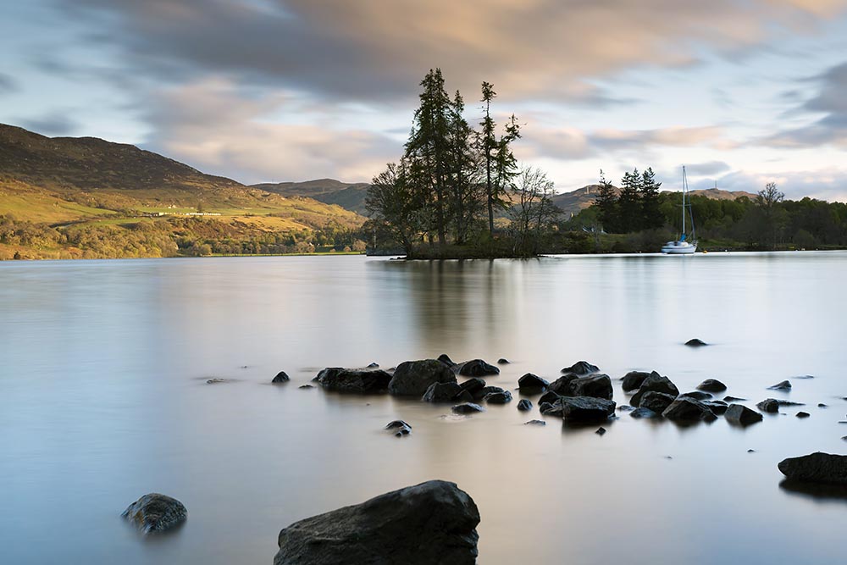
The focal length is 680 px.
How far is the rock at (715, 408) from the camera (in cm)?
919.5
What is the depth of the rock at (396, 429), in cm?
844.1
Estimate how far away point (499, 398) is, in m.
10.062
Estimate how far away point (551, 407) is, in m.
9.273
